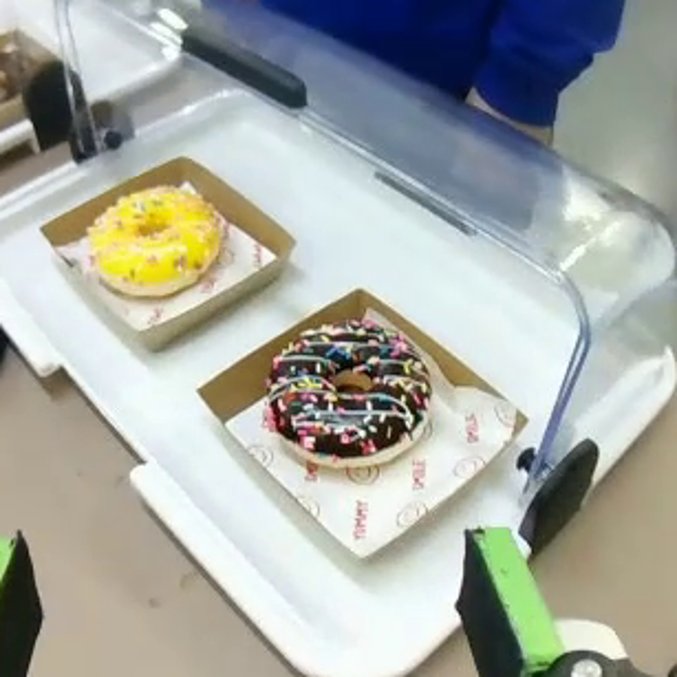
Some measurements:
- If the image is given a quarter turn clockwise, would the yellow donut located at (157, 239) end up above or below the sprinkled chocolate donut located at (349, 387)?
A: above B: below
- A
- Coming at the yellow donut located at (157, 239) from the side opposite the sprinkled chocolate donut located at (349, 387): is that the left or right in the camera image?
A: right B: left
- B
